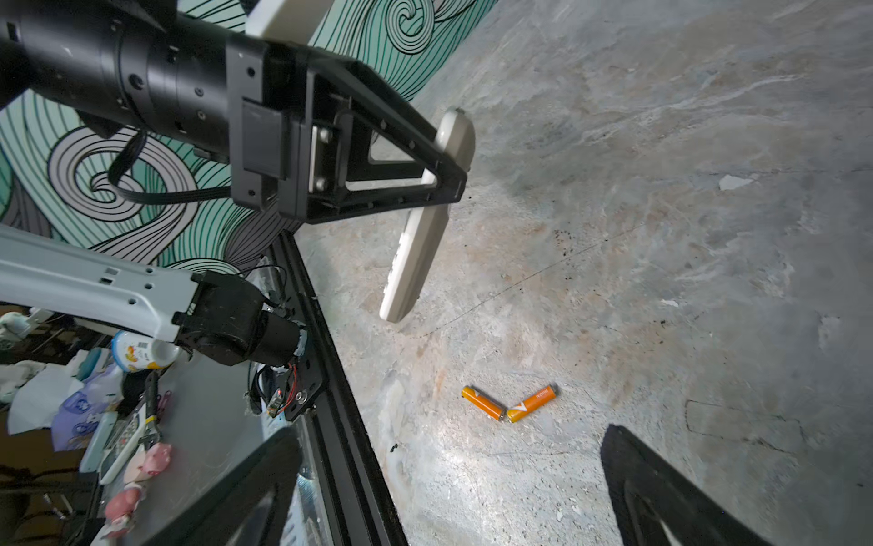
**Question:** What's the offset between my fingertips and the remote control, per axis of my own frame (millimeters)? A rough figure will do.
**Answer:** 17 left, 13 up, 103 forward

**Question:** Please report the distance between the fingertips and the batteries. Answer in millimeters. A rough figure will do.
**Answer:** 190

